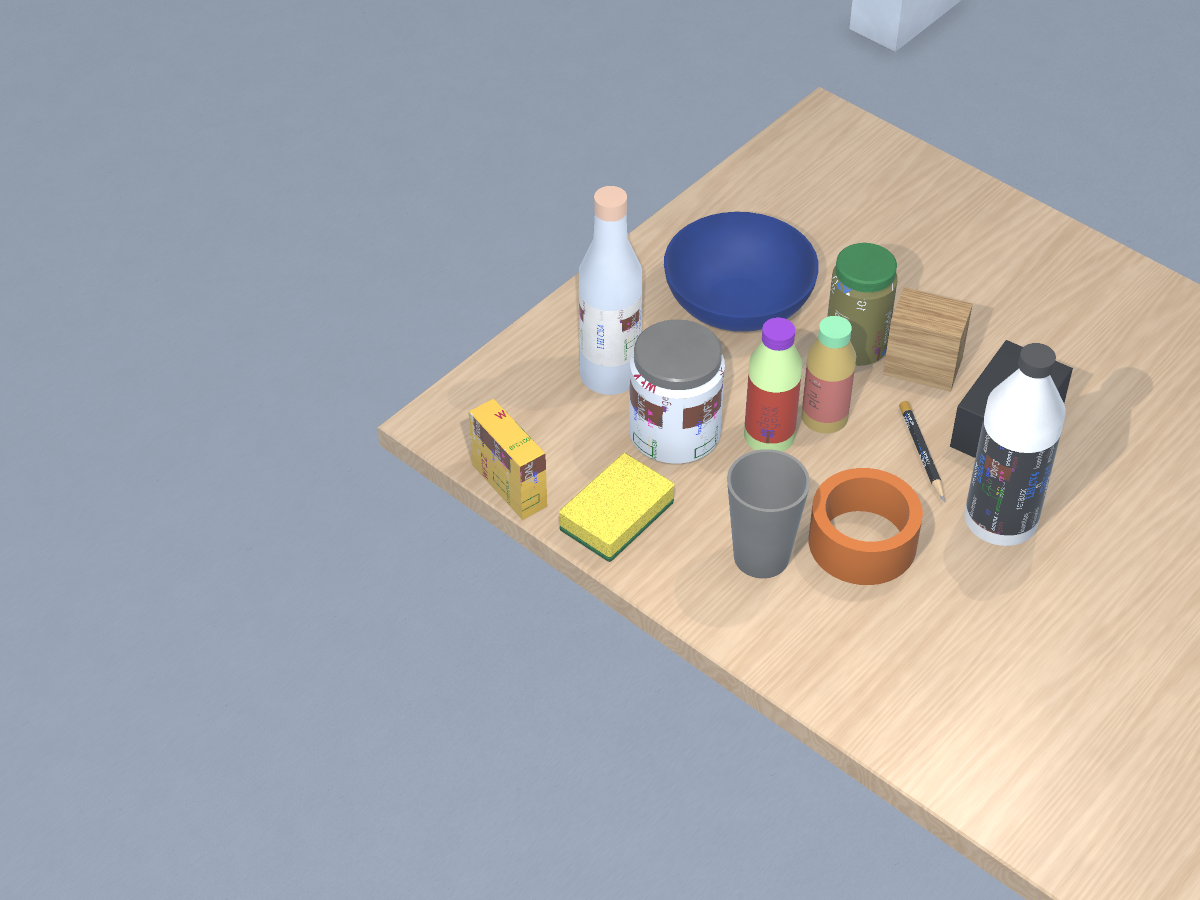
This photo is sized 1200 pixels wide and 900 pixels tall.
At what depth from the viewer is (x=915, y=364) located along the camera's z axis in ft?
6.510

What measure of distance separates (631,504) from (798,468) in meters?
0.166

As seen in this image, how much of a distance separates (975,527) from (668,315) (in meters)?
0.400

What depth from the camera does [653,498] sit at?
6.122 ft

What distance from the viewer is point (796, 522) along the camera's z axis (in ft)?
5.863

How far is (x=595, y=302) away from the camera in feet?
6.245

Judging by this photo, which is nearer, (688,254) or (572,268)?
(688,254)

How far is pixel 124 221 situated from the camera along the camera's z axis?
3324 millimetres

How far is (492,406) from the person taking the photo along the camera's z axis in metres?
1.877

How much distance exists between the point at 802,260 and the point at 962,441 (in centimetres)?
27.2

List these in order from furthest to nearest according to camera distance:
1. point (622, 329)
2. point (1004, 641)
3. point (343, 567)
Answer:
point (343, 567) → point (622, 329) → point (1004, 641)

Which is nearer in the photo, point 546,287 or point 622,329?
point 622,329

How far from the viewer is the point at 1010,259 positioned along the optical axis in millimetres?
2121

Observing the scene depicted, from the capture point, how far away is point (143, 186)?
11.095 feet

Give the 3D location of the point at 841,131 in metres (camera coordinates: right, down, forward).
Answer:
(0.270, -0.356, 2.261)

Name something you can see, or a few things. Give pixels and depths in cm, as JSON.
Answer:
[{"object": "sponge", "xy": [616, 507], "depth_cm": 185.9}, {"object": "bottle", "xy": [773, 388], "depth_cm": 187.2}]

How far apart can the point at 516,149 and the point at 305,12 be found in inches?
21.89

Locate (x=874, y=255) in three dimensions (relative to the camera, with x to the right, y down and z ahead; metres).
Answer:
(0.265, -0.188, 1.954)
